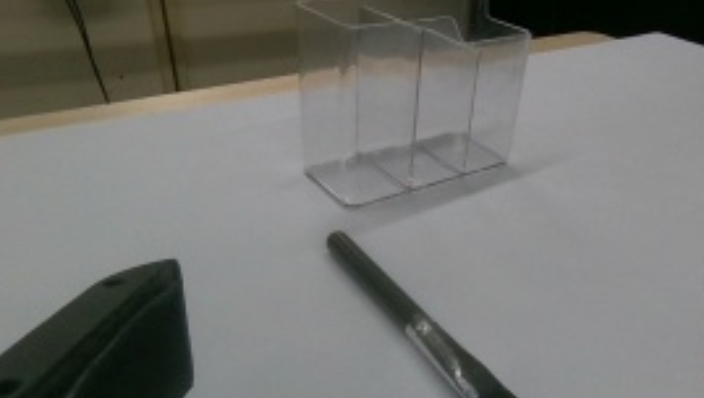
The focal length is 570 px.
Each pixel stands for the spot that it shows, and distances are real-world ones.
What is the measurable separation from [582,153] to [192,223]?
0.264 metres

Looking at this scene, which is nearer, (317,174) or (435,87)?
(435,87)

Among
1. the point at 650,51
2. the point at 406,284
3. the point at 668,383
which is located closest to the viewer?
the point at 668,383

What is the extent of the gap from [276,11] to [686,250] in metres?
1.466

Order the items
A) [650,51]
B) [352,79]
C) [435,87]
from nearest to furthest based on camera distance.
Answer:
[352,79]
[435,87]
[650,51]

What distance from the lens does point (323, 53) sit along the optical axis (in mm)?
300

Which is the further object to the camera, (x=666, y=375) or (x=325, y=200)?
(x=325, y=200)

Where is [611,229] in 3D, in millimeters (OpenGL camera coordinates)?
(145, -17, -308)

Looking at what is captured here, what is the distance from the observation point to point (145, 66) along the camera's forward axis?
147.9 centimetres

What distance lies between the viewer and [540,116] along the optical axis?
0.447 meters

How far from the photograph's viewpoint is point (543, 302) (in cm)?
25.3

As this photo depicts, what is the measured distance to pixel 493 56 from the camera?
324 mm

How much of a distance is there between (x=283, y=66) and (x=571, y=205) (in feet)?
4.741

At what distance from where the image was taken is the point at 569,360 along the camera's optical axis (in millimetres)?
222

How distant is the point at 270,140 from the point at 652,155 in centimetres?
26.9

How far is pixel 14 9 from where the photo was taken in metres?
1.279

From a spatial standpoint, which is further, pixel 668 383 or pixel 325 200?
pixel 325 200

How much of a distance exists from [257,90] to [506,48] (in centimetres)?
28.7

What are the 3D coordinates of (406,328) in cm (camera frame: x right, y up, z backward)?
(2.3, -5.4, -23.1)

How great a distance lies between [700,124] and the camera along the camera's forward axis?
44.1 cm

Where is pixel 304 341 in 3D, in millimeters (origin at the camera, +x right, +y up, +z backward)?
(-19, -59, -232)

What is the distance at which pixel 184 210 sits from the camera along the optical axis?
32.0cm

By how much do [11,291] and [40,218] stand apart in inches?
2.44
